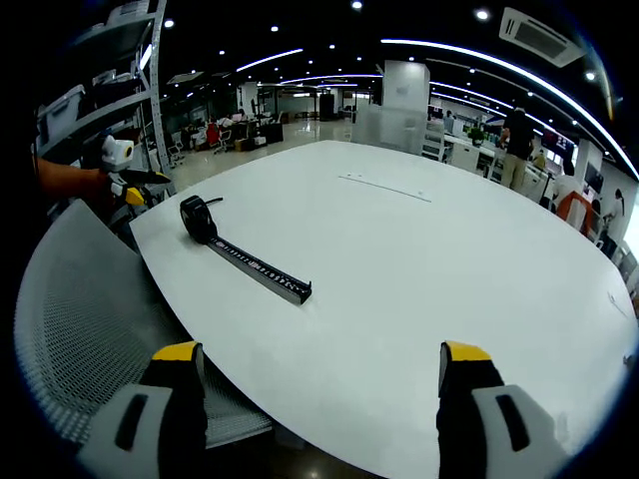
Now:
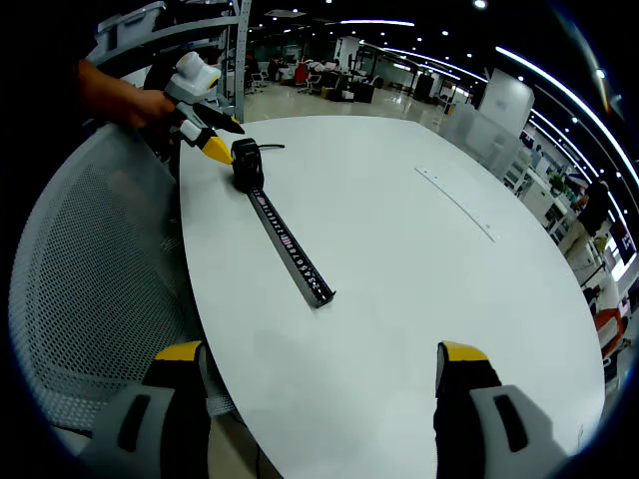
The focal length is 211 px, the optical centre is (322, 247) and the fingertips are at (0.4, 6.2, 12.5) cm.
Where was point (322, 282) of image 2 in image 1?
[297, 281]
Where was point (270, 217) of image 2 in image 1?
[233, 253]
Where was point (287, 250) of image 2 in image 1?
[257, 271]
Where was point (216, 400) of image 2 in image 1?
[247, 418]
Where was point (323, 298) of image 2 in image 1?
[303, 293]
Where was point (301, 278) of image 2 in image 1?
[277, 286]
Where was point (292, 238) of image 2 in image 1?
[257, 260]
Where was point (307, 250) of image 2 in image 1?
[273, 266]
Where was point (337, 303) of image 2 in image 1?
[316, 294]
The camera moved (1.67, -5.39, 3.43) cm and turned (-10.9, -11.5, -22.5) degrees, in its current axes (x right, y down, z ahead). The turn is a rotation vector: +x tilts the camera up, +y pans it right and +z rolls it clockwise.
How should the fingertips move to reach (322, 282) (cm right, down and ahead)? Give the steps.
Match in image 1: (297, 281)
Lens distortion: small
Without the rotation = (297, 281) rotated by (10.9, 11.5, 22.5) degrees = (335, 238)
Disparity in y = 238 − 282 = -44 px
Pixels from centre = 238 − 247 = -9 px
Depth = (focal length × move down − pixels from centre × move ahead) ÷ disparity = (211 × (-5.39) − (-9) × 3.43) ÷ (-44) = (-1137.29 − (-30.87)) ÷ (-44) = -1106.42 ÷ (-44) = 25.1 cm
Right of the camera ≈ 0.1 cm
Down from the camera ≈ 4.3 cm
Offset = (right, down, depth) − fingertips = (0.1, 4.3, 25.1) − (0.4, 6.2, 12.5) = (-0.3, -1.9, 12.6) cm
If I closed now, would that point be between the fingertips? no
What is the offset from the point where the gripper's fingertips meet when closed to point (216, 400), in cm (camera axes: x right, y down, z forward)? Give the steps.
Match in image 1: (247, 418)
Lens distortion: too large to triangulate
Depth ≈ 15.0 cm
Right of the camera ≈ -10.7 cm
Down from the camera ≈ 15.4 cm
Offset = (right, down, depth) − fingertips = (-10.7, 15.4, 15.0) − (0.4, 6.2, 12.5) = (-11.1, 9.2, 2.5) cm
If I closed now, would that point be between the fingertips? no
